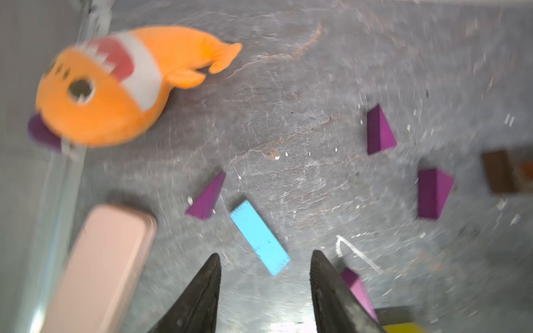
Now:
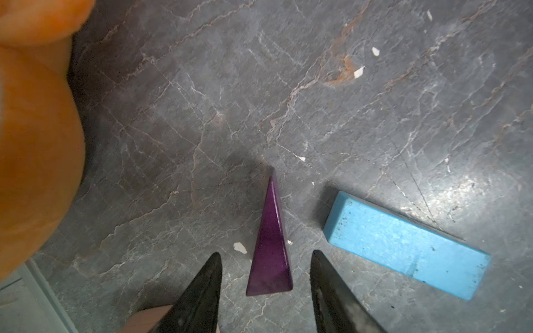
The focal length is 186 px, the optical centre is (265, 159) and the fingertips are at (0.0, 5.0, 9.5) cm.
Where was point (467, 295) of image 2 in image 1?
[274, 272]
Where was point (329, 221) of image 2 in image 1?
[235, 209]
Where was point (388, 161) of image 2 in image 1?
[272, 199]
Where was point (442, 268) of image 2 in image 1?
[268, 253]
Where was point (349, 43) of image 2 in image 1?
[278, 145]
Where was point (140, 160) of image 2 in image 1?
[173, 138]
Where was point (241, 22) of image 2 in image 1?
[244, 114]
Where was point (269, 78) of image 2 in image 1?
[244, 139]
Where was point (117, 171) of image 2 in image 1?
[159, 136]
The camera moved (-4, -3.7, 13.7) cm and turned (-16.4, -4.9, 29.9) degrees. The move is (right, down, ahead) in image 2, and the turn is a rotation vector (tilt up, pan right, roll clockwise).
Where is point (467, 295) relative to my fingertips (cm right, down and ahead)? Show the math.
In image 1: (274, 272)
Lens distortion: small
Without the rotation = (274, 272) rotated by (16.4, 4.9, -29.9) degrees = (325, 191)
Shift in x = 325 − 467 = -142 px
Pixels from centre = 325 − 265 = 60 px
Depth = (focal length × move right − pixels from centre × move ahead) ÷ shift = (186 × (-4) − 60 × 13.7) ÷ (-142) = (-744 − 822) ÷ (-142) = -1566 ÷ (-142) = 11.0 cm
Right of the camera ≈ 11.9 cm
Down from the camera ≈ 7.5 cm
Offset = (right, down, depth) − fingertips = (11.9, 7.5, 11.0) − (0.0, 5.0, 9.5) = (11.9, 2.5, 1.5) cm
Between the fingers? no
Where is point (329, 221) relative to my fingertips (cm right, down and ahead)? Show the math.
In image 1: (235, 209)
Lens distortion: small
Without the rotation = (235, 209) rotated by (16.4, 4.9, -29.9) degrees = (266, 161)
Shift in x = 266 − 329 = -63 px
Pixels from centre = 266 − 265 = 1 px
Depth = (focal length × move right − pixels from centre × move ahead) ÷ shift = (186 × (-4) − 1 × 13.7) ÷ (-63) = (-744 − 13.7) ÷ (-63) = -757.7 ÷ (-63) = 12.0 cm
Right of the camera ≈ 4.1 cm
Down from the camera ≈ 3.8 cm
Offset = (right, down, depth) − fingertips = (4.1, 3.8, 12.0) − (0.0, 5.0, 9.5) = (4.1, -1.2, 2.5) cm
Between the fingers? no
